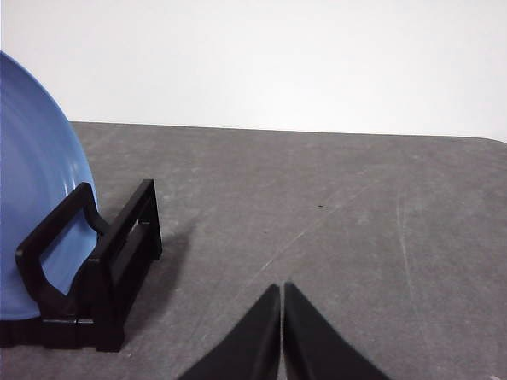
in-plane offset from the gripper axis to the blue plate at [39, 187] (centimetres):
left by 20.4 and down by 3.4
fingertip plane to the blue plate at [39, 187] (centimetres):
20.7
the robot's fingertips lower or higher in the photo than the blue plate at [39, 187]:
lower
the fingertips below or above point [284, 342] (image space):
above
